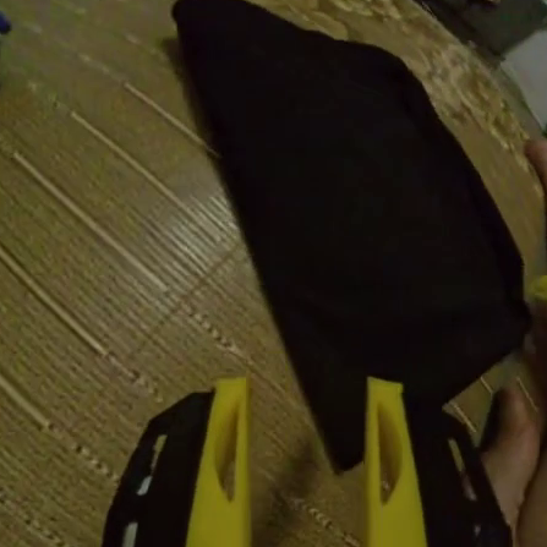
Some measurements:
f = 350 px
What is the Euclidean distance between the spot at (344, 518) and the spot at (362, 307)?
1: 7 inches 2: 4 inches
1: 7 inches
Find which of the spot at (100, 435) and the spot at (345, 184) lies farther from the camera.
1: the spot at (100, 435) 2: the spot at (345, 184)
2: the spot at (345, 184)
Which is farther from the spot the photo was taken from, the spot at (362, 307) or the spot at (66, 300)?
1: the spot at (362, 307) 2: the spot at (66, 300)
1: the spot at (362, 307)
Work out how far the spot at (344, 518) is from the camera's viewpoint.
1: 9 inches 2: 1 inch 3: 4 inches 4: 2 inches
1: 9 inches
